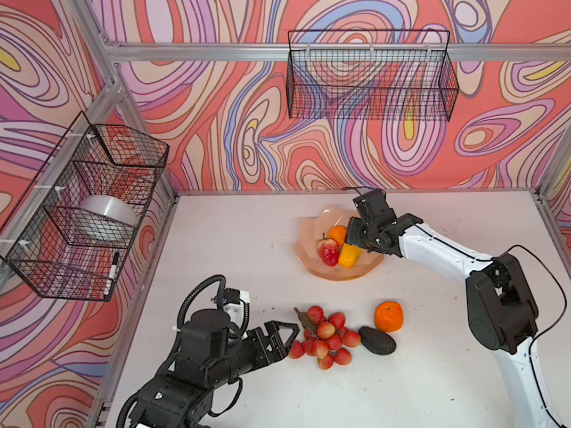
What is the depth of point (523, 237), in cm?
112.6
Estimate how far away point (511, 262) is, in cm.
60.1
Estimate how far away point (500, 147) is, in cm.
117.3
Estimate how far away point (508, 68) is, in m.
0.99
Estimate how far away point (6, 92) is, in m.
0.66
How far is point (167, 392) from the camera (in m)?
0.52
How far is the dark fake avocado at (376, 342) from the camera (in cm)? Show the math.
True span ~ 8.7 cm
Edges: (358, 334), (395, 349)
Span in pixels = sqrt((395 - 358)**2 + (349 - 334)**2) = 40 px
Focal length ~ 390 px
Distance from the camera = focal length * true span / span in pixels = 390 * 8.7 / 40 = 84.8 cm
